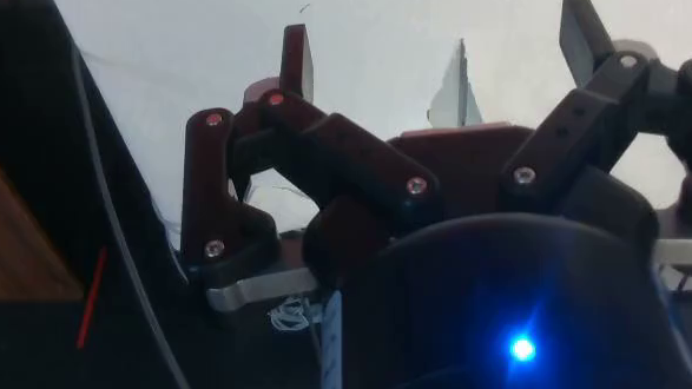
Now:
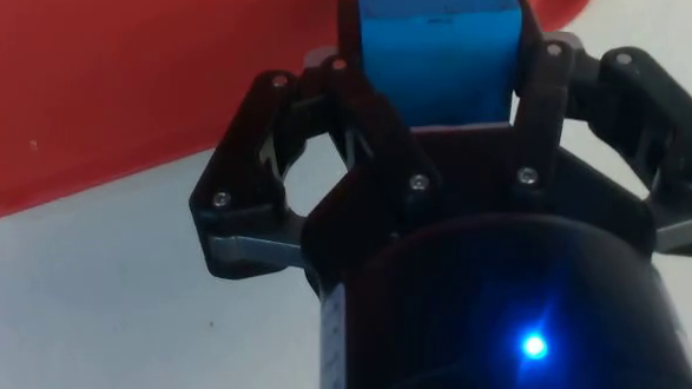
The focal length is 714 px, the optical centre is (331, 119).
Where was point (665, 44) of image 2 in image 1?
out of view
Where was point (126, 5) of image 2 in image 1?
out of view
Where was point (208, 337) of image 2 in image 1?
out of view
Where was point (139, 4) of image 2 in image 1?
out of view
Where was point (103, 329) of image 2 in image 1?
out of view
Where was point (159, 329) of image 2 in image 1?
out of view
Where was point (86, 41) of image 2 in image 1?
out of view
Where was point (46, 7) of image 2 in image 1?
out of view
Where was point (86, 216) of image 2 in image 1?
out of view
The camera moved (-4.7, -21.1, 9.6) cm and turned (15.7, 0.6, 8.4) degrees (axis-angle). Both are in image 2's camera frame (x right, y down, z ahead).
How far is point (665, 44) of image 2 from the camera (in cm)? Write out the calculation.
In image 1: out of view, so can't triangulate
Depth ≈ 37.4 cm
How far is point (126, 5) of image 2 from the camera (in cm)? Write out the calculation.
In image 1: out of view, so can't triangulate
Depth ≈ 34.3 cm
